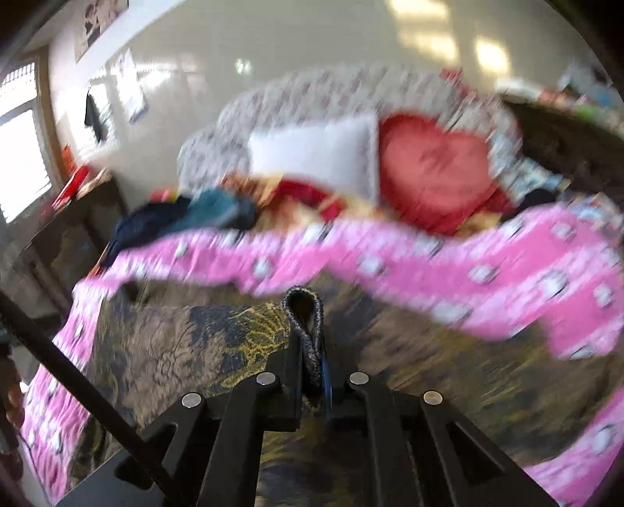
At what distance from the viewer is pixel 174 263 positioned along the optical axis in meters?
0.410

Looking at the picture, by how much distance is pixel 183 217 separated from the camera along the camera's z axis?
572mm

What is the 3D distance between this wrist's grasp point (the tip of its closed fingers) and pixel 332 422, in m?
0.068

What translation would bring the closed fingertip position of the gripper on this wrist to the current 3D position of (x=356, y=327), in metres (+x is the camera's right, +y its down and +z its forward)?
(0.043, 0.017, 0.083)

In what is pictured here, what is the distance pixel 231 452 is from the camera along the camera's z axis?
0.044 m

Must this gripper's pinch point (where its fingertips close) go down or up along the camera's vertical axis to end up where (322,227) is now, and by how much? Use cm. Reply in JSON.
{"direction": "up", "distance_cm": 10.8}

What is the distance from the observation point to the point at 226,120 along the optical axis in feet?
2.413

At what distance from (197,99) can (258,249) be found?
41.40 inches

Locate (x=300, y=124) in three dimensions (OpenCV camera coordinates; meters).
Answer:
(-0.024, -0.461, 0.664)

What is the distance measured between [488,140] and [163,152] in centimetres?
157.5

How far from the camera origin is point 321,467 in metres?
0.131

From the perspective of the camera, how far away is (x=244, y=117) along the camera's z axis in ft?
2.324

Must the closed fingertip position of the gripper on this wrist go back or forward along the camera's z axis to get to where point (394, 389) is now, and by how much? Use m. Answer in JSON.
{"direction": "forward", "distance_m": 0.021}

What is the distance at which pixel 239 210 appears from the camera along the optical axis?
54.9 cm

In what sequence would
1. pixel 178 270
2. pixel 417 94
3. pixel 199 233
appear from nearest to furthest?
pixel 178 270, pixel 199 233, pixel 417 94

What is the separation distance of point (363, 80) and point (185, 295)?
77.0 cm

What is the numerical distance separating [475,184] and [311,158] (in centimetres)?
44.5

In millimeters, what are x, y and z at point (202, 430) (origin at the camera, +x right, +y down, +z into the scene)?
(-31, 48, 54)

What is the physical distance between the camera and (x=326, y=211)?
0.529 m

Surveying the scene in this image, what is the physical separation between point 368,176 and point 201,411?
2.161ft

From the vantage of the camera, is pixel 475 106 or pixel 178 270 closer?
pixel 178 270

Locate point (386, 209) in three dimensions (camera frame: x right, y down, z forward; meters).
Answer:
(0.224, -0.170, 0.644)

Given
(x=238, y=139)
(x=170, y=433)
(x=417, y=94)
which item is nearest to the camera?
(x=170, y=433)

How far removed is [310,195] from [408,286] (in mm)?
333

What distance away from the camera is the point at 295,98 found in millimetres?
643

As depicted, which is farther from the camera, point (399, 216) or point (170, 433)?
point (399, 216)

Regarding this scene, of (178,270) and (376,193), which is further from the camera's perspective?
(376,193)
